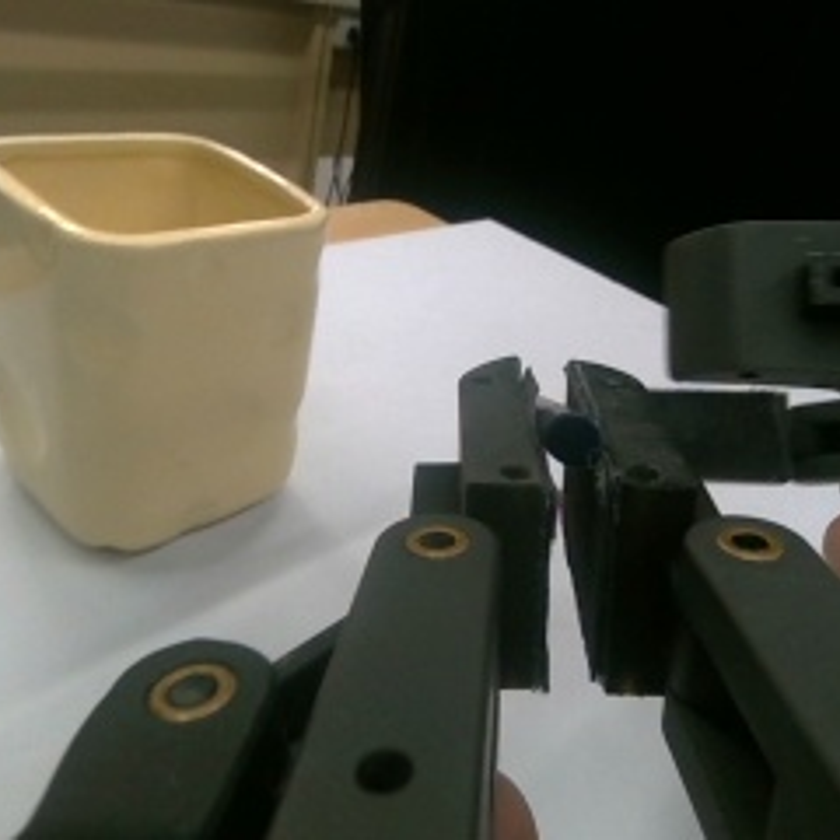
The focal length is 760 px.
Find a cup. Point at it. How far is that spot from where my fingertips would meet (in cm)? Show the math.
Where the fingertips would meet: pixel (536, 433), depth ~ 11.2 cm
Cup: pixel (145, 243), depth ~ 18.8 cm
Ahead = object depth - fingertip depth = 18.8 - 11.2 = 7.6 cm
Right of the fingertips ~ -9.0 cm
Down from the fingertips ~ -4.6 cm
Total distance = sqrt(ahead**2 + right**2 + down**2) = sqrt(7.6**2 + (-9.0)**2 + (-4.6)**2) = 12.6 cm
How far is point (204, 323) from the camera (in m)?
0.211
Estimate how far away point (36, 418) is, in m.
0.223
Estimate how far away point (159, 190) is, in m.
0.265
